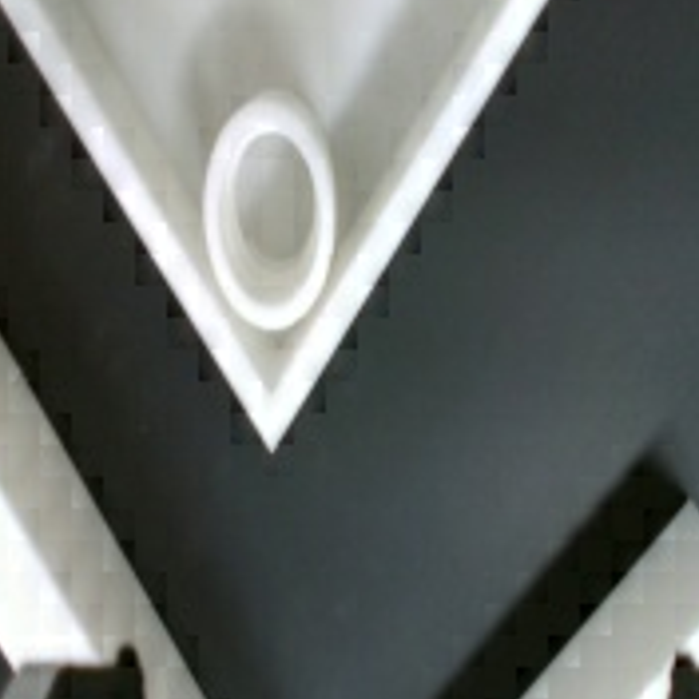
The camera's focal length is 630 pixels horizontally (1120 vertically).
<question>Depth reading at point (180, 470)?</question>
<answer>about 19.4 centimetres</answer>
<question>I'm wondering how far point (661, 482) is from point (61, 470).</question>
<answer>about 18.6 centimetres</answer>
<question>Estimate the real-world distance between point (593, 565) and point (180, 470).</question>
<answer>about 13.3 centimetres</answer>
